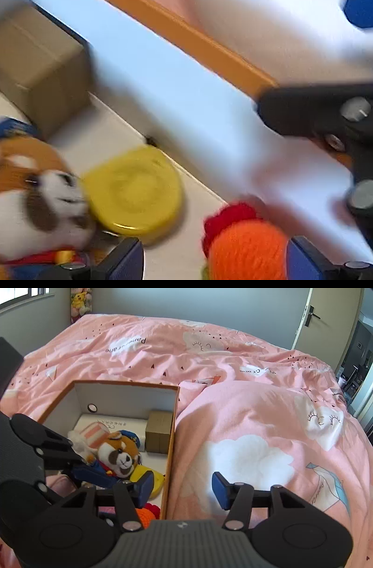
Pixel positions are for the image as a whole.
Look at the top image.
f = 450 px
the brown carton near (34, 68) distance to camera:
233 millimeters
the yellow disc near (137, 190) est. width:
50 millimeters
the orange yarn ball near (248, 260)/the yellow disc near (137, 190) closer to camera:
the orange yarn ball
